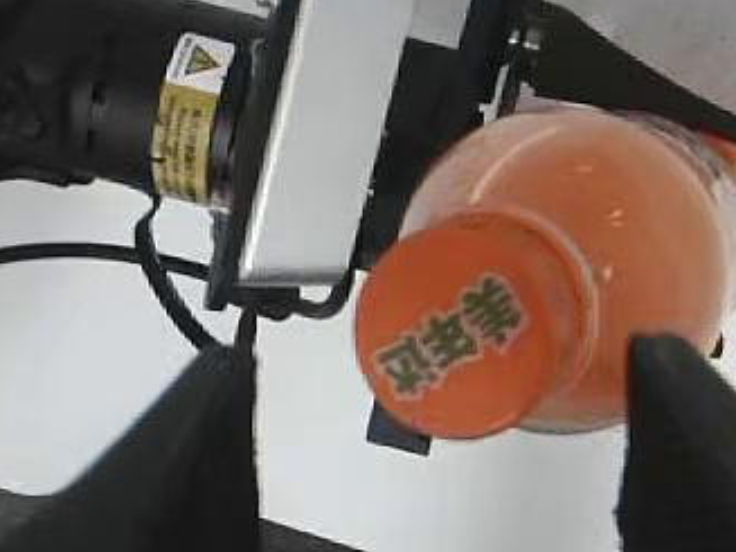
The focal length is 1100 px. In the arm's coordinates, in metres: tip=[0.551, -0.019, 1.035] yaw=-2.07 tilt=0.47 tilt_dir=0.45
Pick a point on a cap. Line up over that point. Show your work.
Cap: pixel (458, 325)
Where the gripper would land: (507, 360)
Error right in the picture ≈ -0.007 m
Error up in the picture ≈ 0.004 m
Picture right, in the arm's axes = (cos(yaw), sin(yaw)) = (cos(-2.07), sin(-2.07)) = (-0.479, -0.878)
Picture up, in the arm's axes = (-sin(yaw), cos(yaw)) = (0.878, -0.479)
Move = error right · picture right + error up · picture up = -0.007 · (-0.479, -0.878) + 0.004 · (0.878, -0.479) = (0.007, 0.004) m
Goal = tip + move = (0.551, -0.019) + (0.007, 0.004) = (0.558, -0.015) m
Length of the move = √(0.007² + 0.004²) = 0.008 m
Lined up to begin with (within 0.02 m)? 0.008 < 0.02, so yes
